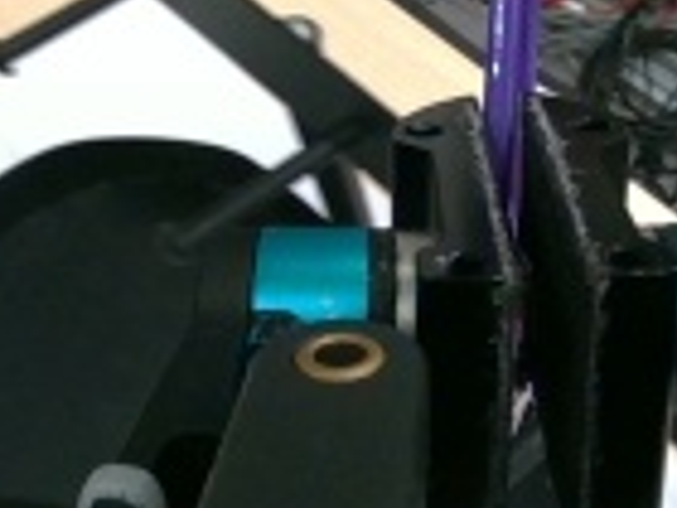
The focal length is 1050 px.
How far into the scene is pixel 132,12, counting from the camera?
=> Somewhere near 47.5 centimetres.
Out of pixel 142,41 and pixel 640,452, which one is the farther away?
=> I think pixel 142,41.
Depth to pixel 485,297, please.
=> It's 8.1 centimetres away.
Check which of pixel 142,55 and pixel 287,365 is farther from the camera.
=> I'd go with pixel 142,55.
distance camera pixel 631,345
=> Looks like 8.2 centimetres.
